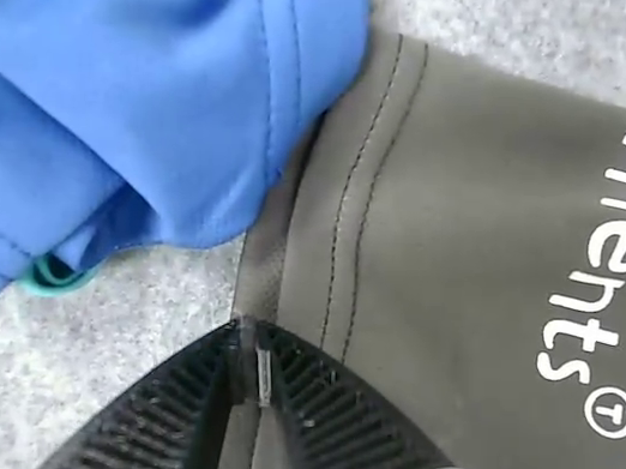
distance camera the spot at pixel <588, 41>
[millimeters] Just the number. 137
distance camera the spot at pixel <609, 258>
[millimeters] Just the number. 131
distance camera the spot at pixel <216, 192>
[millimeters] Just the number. 105
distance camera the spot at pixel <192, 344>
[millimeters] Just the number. 112
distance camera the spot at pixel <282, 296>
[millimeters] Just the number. 127
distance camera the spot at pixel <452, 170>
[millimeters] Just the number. 129
